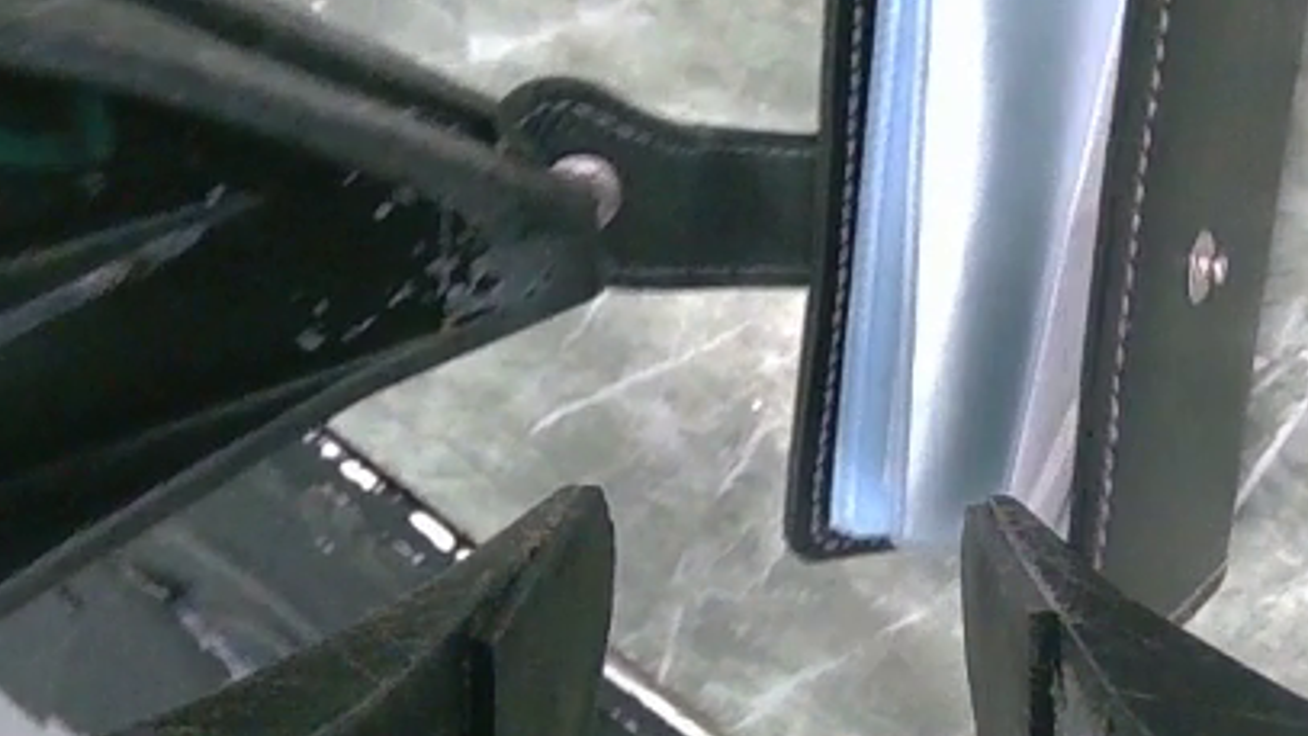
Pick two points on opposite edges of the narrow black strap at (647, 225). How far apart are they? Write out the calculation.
True span ≈ 2.0 cm
Edge pixels: (632, 290), (671, 125)
Span in the image = √((671 − 632)² + (290 − 125)²) = 170 px
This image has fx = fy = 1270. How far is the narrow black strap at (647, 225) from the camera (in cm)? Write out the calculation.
Distance = focal length × true span ÷ span in the image = 1270 × 2.0 ÷ 170 = 14.9 cm
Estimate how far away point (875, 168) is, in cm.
16.0
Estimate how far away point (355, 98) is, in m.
0.116
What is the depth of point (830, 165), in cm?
15.9
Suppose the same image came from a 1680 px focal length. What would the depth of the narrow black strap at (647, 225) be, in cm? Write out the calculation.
Distance = focal length × true span ÷ span in the image = 1680 × 2.0 ÷ 170 = 19.8 cm
